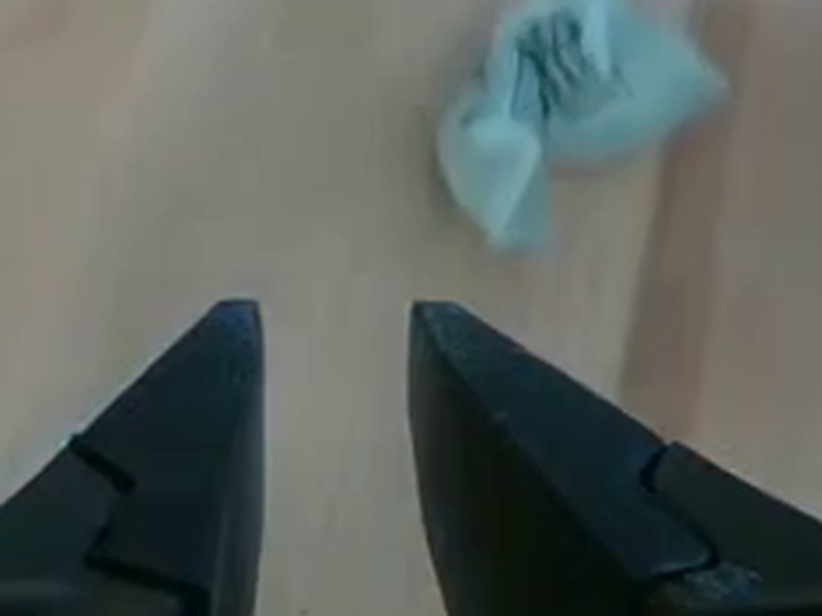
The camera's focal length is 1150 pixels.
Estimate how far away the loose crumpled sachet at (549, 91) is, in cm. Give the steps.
Physical span ≈ 2.8 cm
Endpoints: (497, 26), (607, 163)
Apparent span = √((607 − 497)² + (163 − 26)²) = 176 px
Distance from the camera = focal length × physical span / apparent span = 1150 × 2.8 / 176 = 18.3 cm
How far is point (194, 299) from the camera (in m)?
0.170
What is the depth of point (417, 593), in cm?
15.5
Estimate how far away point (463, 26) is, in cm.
19.0
